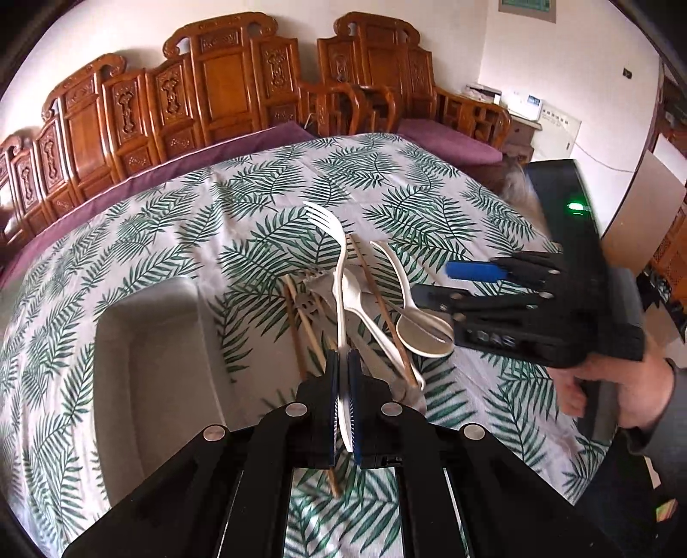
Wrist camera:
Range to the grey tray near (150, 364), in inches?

Its depth is about 8.1 inches.

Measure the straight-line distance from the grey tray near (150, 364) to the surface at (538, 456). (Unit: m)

Somewhere around 0.386 meters.

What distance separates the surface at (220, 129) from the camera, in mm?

Approximately 915 millimeters.

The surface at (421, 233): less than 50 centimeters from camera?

Yes.

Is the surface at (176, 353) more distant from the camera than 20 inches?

No.

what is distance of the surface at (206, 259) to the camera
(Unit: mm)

304 millimeters or so.

